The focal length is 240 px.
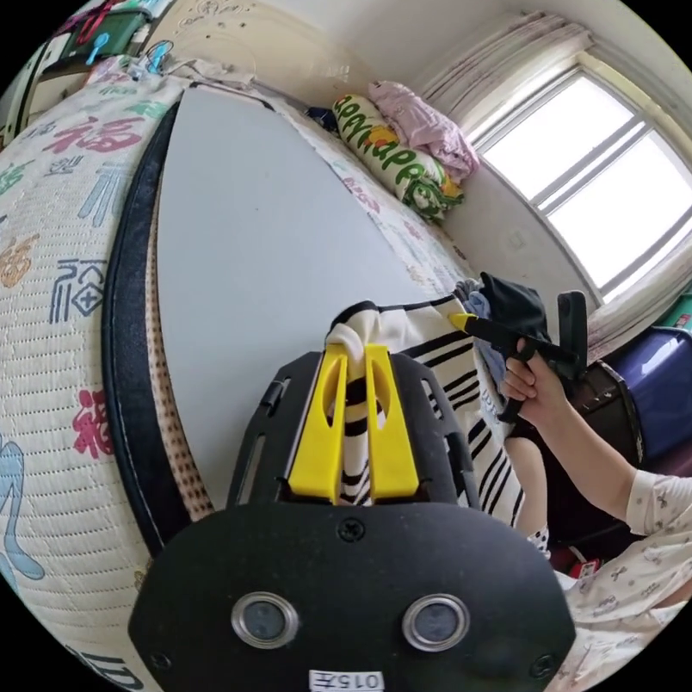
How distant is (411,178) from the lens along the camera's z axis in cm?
117.8

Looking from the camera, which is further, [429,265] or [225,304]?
[429,265]

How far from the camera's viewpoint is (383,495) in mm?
61

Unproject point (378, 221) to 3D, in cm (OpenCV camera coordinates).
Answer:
(10.4, -41.1, 73.3)

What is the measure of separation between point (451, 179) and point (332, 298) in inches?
65.55

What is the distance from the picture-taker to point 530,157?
1267 mm

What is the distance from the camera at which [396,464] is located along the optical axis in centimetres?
6.7

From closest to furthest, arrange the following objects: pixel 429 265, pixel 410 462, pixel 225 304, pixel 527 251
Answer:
pixel 410 462
pixel 225 304
pixel 429 265
pixel 527 251

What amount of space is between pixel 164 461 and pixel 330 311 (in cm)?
26.5

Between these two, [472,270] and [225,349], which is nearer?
[225,349]

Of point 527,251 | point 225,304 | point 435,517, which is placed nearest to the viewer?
point 435,517

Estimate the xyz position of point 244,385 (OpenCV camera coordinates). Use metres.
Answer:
(-0.094, 0.036, 0.211)

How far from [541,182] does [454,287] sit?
159.7cm

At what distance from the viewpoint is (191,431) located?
0.16m

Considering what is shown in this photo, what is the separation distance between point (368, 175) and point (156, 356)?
57.68 inches

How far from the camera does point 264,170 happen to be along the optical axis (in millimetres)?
442

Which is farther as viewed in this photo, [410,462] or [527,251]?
[527,251]

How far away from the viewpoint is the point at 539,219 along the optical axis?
1183mm

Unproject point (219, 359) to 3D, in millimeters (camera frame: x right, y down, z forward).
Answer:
(-118, 13, 208)

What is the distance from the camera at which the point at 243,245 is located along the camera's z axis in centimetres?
29.5

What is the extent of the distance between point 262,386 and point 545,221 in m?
1.98

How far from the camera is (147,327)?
6.99 inches

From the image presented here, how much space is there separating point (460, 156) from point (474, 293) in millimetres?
1228
